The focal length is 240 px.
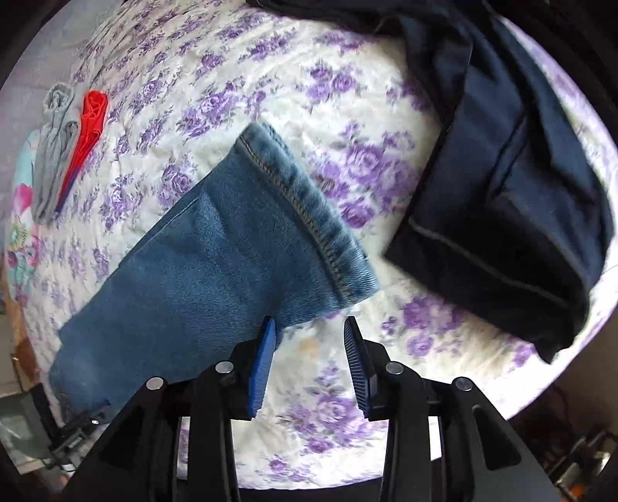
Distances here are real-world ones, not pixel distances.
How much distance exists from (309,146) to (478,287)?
147mm

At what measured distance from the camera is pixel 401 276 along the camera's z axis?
14.1 cm

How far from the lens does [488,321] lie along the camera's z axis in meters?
0.114

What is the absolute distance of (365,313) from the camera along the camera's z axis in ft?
0.474

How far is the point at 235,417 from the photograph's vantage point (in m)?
0.063

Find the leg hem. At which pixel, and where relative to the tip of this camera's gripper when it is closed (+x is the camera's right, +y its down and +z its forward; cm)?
(301,208), offset (-0.6, -6.8, 0.7)

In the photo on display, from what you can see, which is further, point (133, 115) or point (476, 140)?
point (133, 115)

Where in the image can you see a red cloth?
[87,131]

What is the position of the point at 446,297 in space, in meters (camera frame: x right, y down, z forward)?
(0.082, 0.021, 0.127)

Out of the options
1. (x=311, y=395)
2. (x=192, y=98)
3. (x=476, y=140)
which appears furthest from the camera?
(x=192, y=98)

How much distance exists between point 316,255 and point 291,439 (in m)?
0.146

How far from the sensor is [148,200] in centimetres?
19.8

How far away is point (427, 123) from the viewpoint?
5.48 inches

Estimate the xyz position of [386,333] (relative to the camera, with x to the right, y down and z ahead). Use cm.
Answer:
(4.8, 4.5, 14.0)

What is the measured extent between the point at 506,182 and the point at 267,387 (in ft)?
0.692

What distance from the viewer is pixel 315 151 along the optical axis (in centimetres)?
15.8

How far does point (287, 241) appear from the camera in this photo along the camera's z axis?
0.472ft

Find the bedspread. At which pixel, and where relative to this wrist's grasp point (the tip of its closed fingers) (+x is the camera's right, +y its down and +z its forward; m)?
(309, 96), offset (-0.002, -0.173, 0.032)

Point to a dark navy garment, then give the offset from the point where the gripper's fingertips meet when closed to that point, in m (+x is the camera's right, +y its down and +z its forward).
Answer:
(502, 185), offset (0.110, -0.081, -0.030)

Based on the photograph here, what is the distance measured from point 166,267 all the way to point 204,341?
2.67 inches

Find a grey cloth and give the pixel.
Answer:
(54,146)

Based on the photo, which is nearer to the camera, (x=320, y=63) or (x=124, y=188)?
(x=320, y=63)
